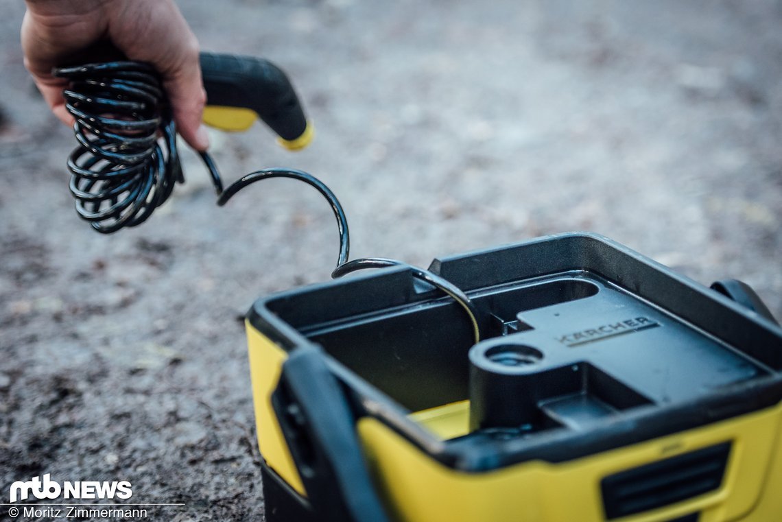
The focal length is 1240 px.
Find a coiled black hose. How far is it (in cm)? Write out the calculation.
Location: (154, 167)
Endpoints: (54, 73), (476, 311)
Apparent size = √((476 - 54)² + (311 - 73)²) = 484 px
True size ≈ 37.8 cm
Distance from the camera = focal length × true size / apparent size = 1240 × 37.8 / 484 = 96.8 cm
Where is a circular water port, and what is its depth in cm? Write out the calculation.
Location: (514, 354)
Endpoints: (485, 354), (542, 355)
Apparent size = √((542 - 485)² + (355 - 354)²) = 57 px
True size ≈ 3.6 cm
Distance from the camera = focal length × true size / apparent size = 1240 × 3.6 / 57 = 78.3 cm
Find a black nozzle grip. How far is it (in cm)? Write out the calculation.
Location: (253, 90)
Endpoints: (200, 57), (306, 123)
Apparent size = √((306 - 200)² + (123 - 57)²) = 125 px
True size ≈ 10.7 cm
Distance from the camera = focal length × true size / apparent size = 1240 × 10.7 / 125 = 106.1 cm
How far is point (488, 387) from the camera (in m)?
0.761
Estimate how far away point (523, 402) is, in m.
0.762
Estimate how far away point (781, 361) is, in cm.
75.1
